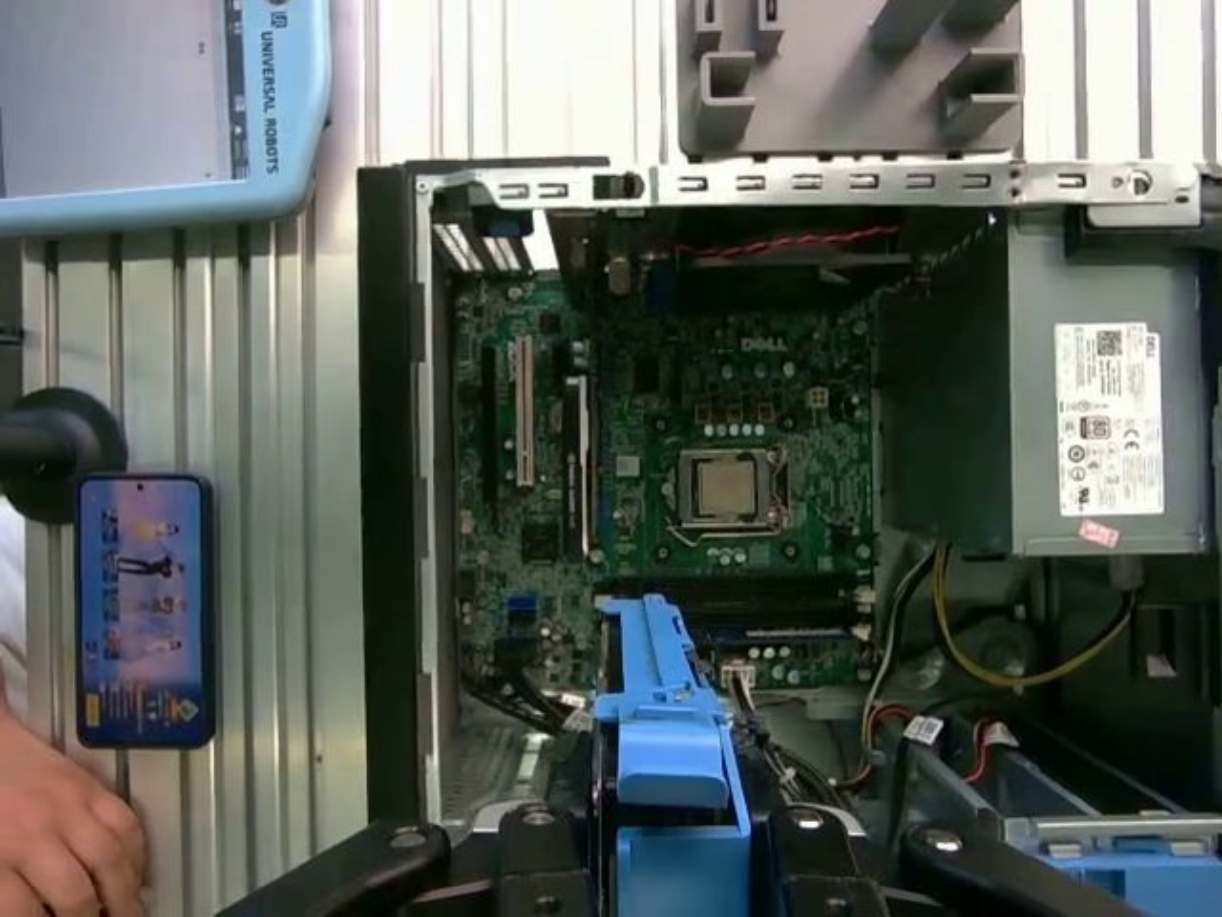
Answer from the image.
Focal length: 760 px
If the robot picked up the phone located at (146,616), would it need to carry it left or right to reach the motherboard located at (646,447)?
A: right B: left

A

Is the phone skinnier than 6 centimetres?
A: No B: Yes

A

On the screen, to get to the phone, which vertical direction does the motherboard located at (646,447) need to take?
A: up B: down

B

